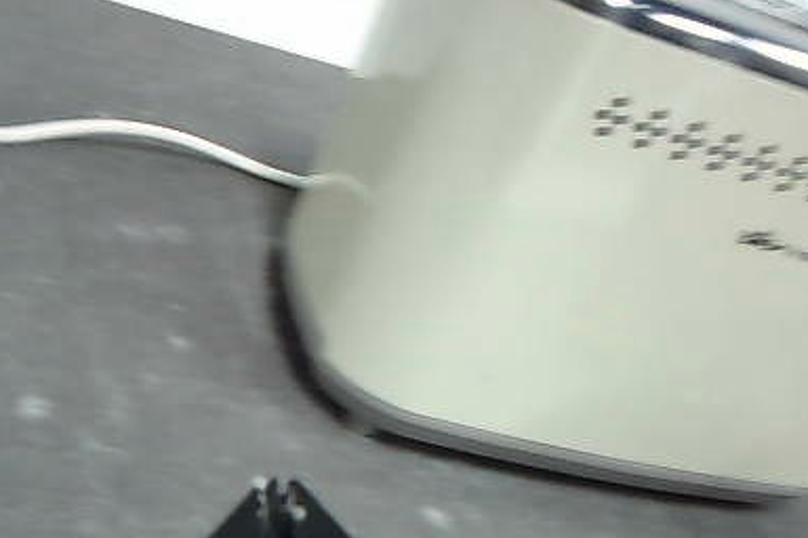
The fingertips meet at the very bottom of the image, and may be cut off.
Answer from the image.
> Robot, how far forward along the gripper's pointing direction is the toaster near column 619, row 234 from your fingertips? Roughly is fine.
183 mm
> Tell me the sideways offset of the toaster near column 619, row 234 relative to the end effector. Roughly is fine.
right 110 mm
